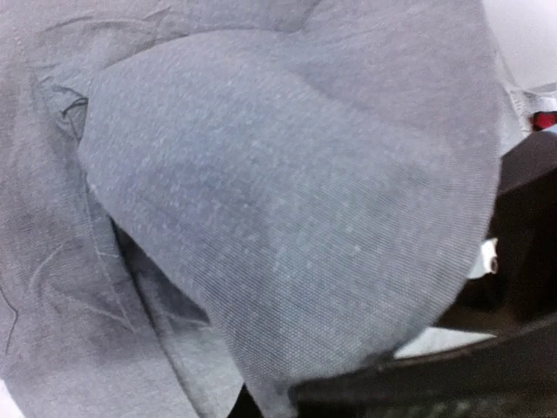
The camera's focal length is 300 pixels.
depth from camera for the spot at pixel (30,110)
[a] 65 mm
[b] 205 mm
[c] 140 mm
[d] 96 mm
[d]
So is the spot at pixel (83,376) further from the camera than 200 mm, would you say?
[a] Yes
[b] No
[b]
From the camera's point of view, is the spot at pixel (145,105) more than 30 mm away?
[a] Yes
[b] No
[a]
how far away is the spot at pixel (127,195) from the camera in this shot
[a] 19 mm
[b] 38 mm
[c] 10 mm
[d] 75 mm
[d]
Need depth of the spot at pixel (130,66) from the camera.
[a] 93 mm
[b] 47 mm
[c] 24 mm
[a]
